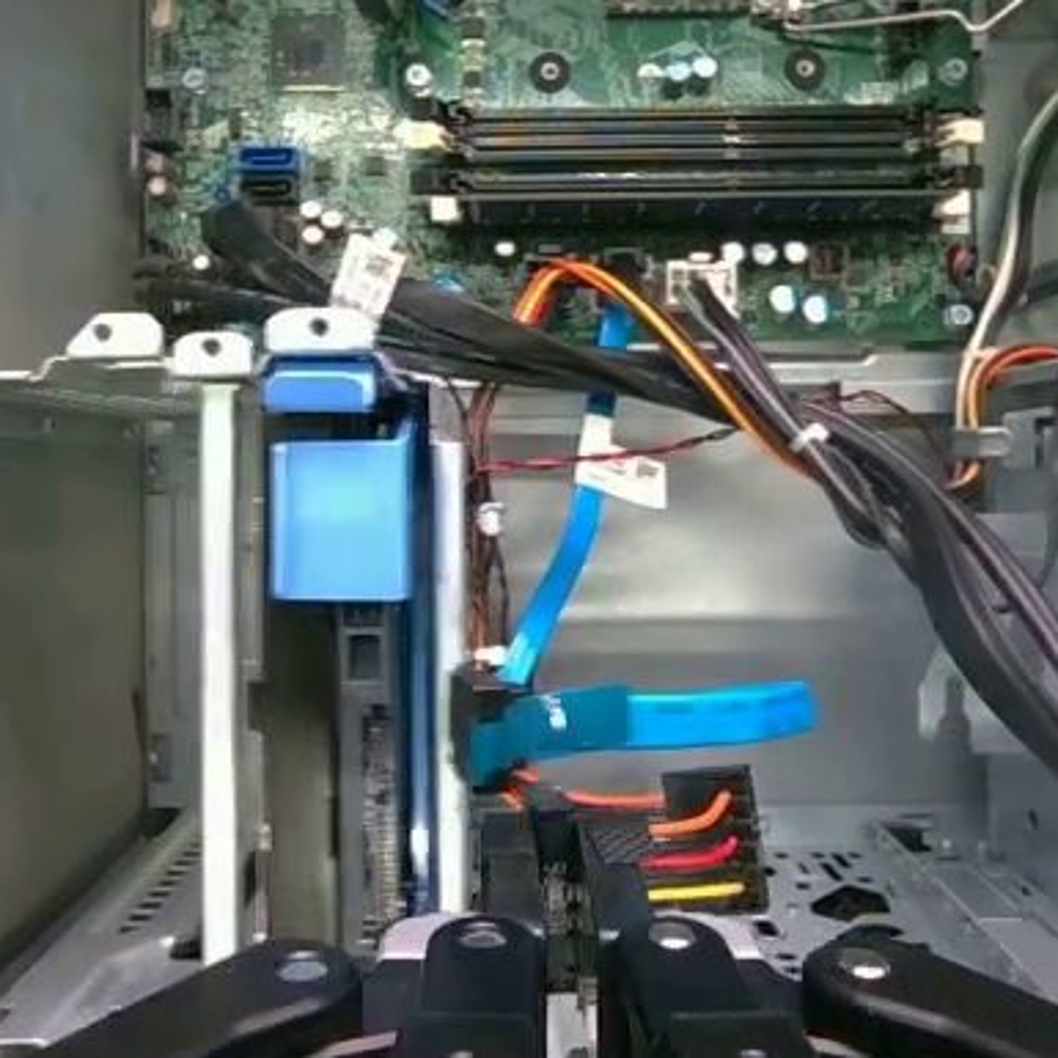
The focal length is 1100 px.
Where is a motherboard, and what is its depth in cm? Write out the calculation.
Position in the image: (474, 15)
Opposite edges: (149, 59), (974, 59)
Size in pixels = 974 − 149 = 825 px
Physical size ≈ 24.4 cm
Distance = focal length × physical size / size in pixels = 1100 × 24.4 / 825 = 32.5 cm
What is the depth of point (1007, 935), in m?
0.26
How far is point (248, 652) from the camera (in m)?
0.18
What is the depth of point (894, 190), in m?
0.31
